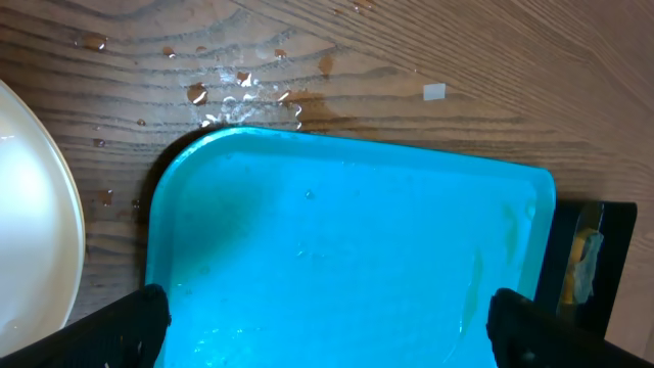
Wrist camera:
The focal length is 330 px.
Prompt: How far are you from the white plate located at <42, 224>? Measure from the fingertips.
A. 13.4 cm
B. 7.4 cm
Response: A. 13.4 cm

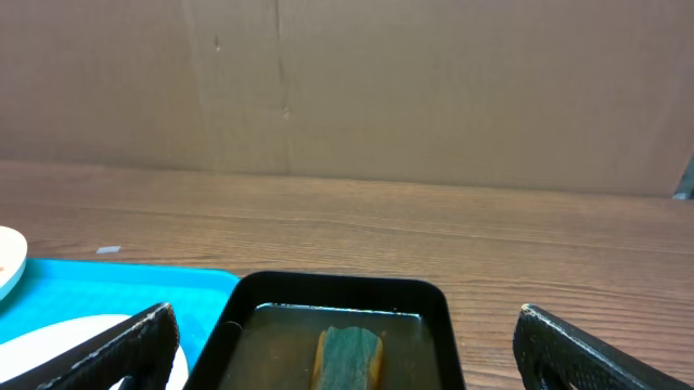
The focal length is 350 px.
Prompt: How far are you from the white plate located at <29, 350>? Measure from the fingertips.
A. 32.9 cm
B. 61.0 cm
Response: A. 32.9 cm

